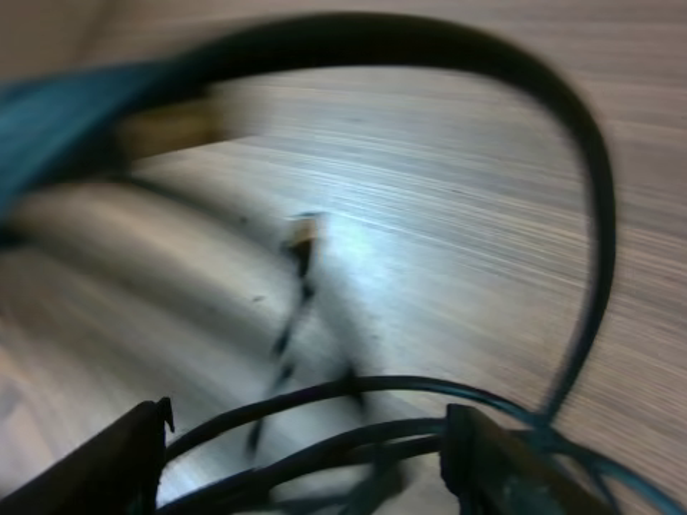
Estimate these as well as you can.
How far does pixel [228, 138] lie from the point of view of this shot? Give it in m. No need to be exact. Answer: 0.48 m
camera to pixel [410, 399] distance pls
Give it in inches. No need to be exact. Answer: 12 in
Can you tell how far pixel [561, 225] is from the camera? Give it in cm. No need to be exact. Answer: 30 cm
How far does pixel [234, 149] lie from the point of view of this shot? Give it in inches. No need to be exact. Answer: 18 in
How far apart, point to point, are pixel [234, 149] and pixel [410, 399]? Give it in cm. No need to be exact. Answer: 30 cm
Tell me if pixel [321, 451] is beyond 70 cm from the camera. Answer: no
